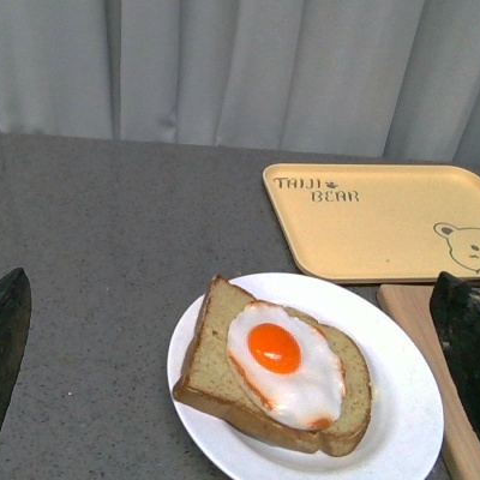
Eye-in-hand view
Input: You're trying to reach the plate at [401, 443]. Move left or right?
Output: The answer is right.
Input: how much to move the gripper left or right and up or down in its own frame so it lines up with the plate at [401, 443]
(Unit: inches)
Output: It's 5.5 inches right and 9.6 inches down in the gripper's frame.
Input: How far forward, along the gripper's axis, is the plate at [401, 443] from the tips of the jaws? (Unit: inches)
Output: About 4.7 inches along the axis.
